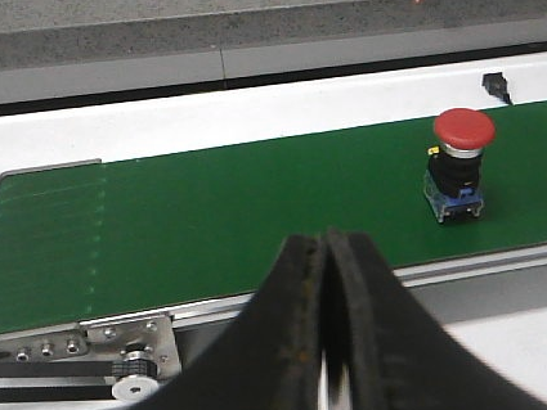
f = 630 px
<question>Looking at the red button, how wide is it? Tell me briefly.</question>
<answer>Close to 3.8 centimetres.</answer>
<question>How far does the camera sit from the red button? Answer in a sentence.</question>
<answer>The red button sits about 40.2 centimetres away.</answer>
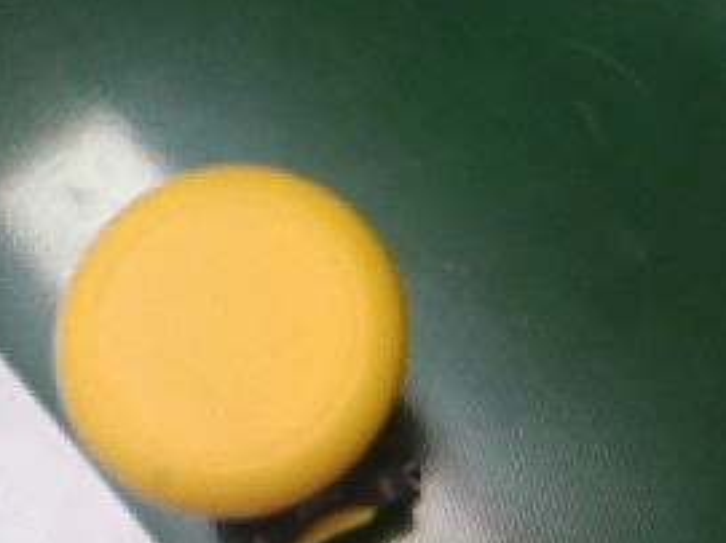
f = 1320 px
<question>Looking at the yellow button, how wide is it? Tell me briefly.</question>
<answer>Close to 4.0 centimetres.</answer>
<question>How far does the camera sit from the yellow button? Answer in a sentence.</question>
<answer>The yellow button sits about 14.8 centimetres away.</answer>
